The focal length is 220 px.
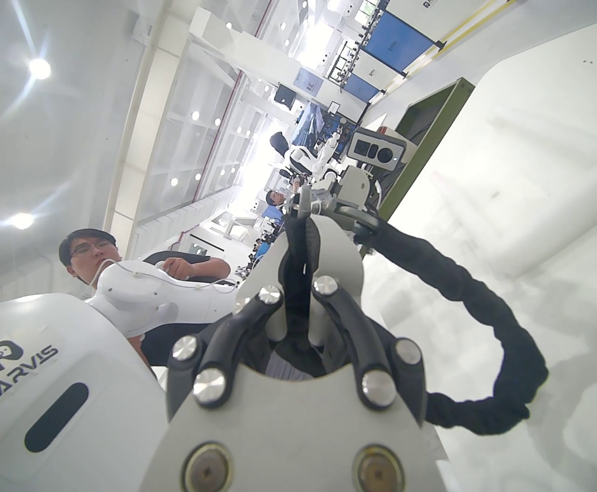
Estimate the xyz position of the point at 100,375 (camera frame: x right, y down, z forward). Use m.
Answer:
(-0.221, 0.154, 0.237)

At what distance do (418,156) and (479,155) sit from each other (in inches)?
11.75

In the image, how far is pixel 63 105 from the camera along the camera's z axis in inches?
101.04

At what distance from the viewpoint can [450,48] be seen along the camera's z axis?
2.794 metres

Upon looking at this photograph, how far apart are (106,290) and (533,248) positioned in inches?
24.37

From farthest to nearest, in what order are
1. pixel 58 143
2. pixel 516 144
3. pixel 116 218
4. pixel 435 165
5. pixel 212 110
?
pixel 212 110 > pixel 116 218 > pixel 58 143 > pixel 435 165 > pixel 516 144

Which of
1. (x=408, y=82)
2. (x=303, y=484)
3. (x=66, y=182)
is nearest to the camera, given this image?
(x=303, y=484)

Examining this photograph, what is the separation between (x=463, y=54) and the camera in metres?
2.406

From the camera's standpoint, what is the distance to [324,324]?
86 millimetres

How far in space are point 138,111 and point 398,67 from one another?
4631mm

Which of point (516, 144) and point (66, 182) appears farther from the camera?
point (66, 182)

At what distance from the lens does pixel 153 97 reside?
11.501ft

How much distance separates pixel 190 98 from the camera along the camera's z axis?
4580 mm

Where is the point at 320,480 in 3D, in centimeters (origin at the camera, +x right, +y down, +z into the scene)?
(0.5, 4.8, 4.2)

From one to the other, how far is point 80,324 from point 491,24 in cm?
383.9

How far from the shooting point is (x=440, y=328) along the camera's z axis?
32.3cm

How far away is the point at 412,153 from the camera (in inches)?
30.28

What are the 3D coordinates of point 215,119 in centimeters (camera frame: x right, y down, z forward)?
(-208.6, -312.9, 574.1)

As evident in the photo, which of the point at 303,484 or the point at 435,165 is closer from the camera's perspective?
the point at 303,484

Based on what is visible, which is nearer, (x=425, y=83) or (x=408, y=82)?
(x=425, y=83)

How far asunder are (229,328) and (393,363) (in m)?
0.053

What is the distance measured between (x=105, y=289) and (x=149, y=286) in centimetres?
7.0

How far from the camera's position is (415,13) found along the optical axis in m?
2.770
